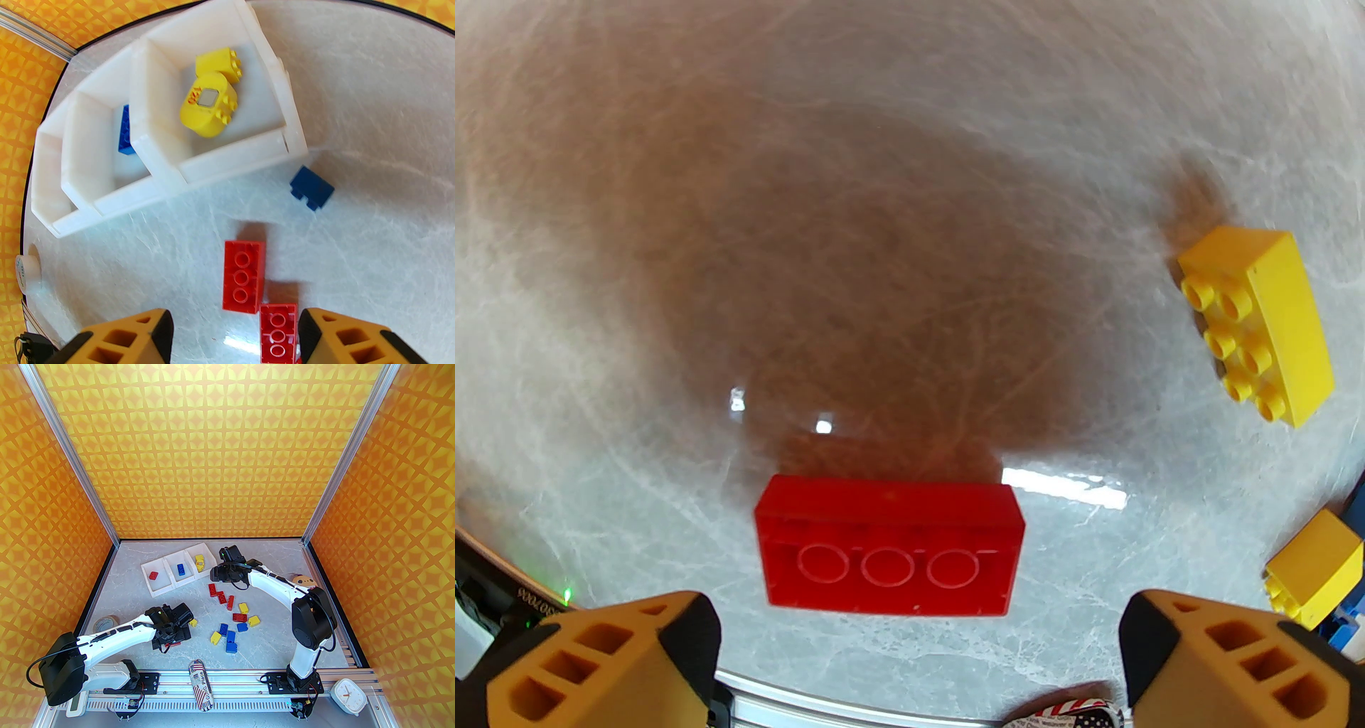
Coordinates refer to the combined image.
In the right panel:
4 centimeters forward along the gripper axis — would that still leave it short of the yellow lego at (1257, 322)? (Y/N) Answer: N
Work out how much the end effector should move sideways and vertically to point at the upturned red lego at (890, 544). Answer: 0.2 centimeters right; 0.1 centimeters up
In this wrist-cam shot, should you move up or down to point straight at the yellow lego at (1257, 322)? Answer: up
I'd like the distance from the camera to the upturned red lego at (890, 544). Answer: 10.6 centimeters
Could you tell me how far to the left or right the yellow lego at (1257, 322) is from the fingers? Answer: 8.6 centimeters right
